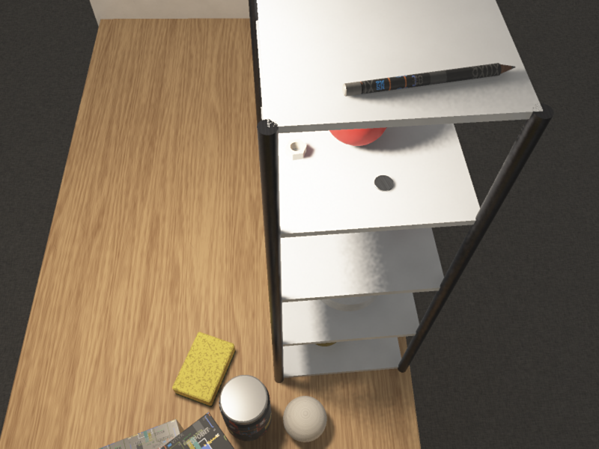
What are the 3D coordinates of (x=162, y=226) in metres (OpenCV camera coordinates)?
(-0.261, 0.004, 1.074)

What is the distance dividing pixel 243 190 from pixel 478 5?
2.304 ft

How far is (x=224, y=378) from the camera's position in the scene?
922 mm

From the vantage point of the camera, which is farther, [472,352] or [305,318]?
[472,352]

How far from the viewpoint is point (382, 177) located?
1.866ft

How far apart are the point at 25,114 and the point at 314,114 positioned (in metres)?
2.253

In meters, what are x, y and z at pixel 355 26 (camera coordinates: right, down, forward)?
(0.046, -0.164, 0.465)

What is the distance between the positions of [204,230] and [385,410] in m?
0.459

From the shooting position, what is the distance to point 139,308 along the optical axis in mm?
985

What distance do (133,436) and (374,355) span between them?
395 millimetres

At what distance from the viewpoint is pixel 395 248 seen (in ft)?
2.302

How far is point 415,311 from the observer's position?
32.26 inches

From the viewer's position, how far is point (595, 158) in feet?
7.378

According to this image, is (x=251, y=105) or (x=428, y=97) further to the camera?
(x=251, y=105)

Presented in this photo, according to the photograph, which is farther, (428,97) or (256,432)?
(256,432)

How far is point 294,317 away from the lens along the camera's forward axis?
0.811 m

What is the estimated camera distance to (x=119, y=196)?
3.639 ft
